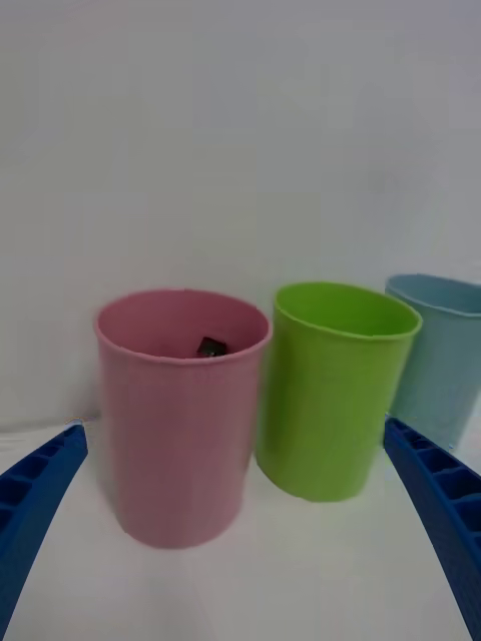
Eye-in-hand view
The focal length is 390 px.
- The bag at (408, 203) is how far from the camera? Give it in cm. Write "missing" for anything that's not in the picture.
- missing
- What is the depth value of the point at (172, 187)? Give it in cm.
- 46.5 centimetres
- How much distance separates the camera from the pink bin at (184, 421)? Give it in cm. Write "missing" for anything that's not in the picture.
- 32.3 centimetres
